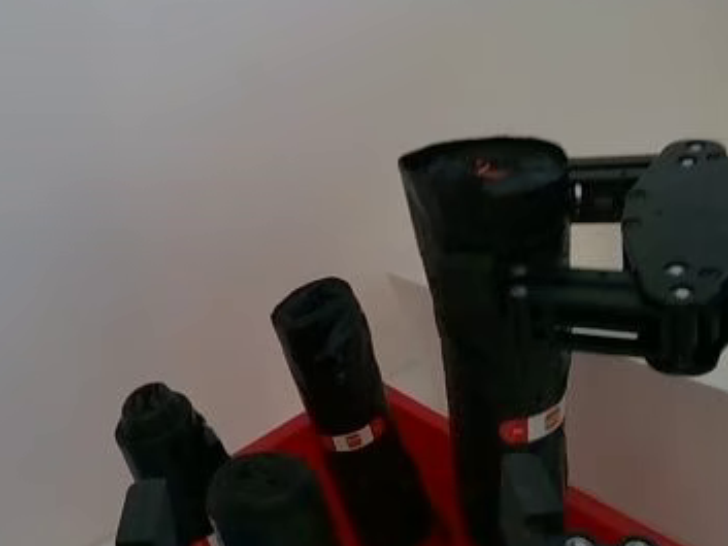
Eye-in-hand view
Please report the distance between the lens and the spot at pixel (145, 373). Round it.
53 cm.
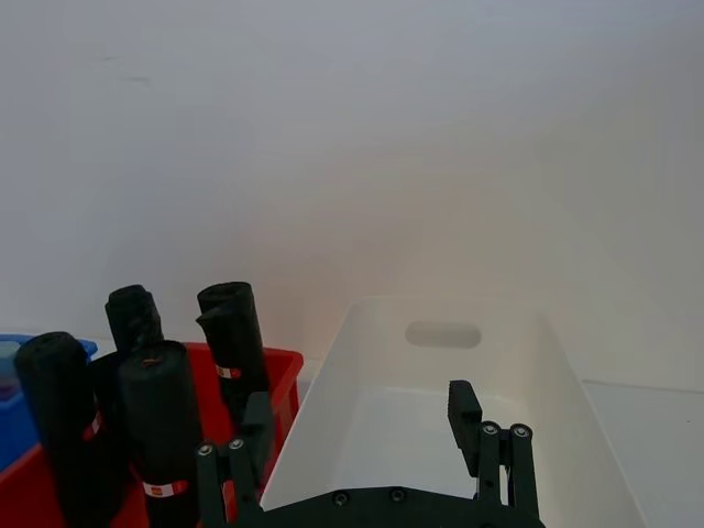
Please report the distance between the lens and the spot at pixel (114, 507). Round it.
36 cm.
